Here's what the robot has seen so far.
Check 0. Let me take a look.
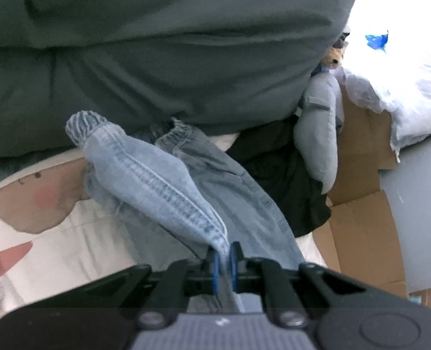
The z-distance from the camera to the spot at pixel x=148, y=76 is 277 mm.
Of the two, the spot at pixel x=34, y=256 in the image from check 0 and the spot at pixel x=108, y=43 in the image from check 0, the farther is the spot at pixel x=34, y=256 in the image from check 0.
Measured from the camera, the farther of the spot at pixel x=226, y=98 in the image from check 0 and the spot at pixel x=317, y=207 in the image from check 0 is the spot at pixel x=317, y=207 in the image from check 0.
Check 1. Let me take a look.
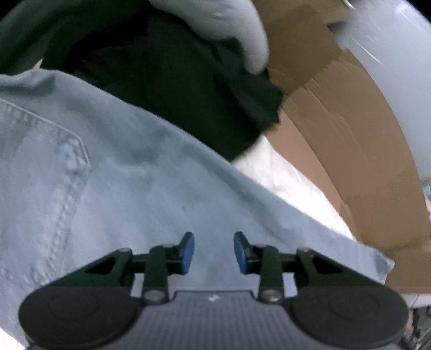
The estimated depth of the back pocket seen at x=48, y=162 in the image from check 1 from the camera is 142 mm.
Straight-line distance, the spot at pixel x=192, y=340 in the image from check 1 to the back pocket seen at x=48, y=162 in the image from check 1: 192 mm.
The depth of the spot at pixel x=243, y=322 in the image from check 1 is 47 mm.
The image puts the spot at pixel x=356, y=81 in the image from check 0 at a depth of 473 mm.
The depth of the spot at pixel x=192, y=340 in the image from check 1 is 40 mm.
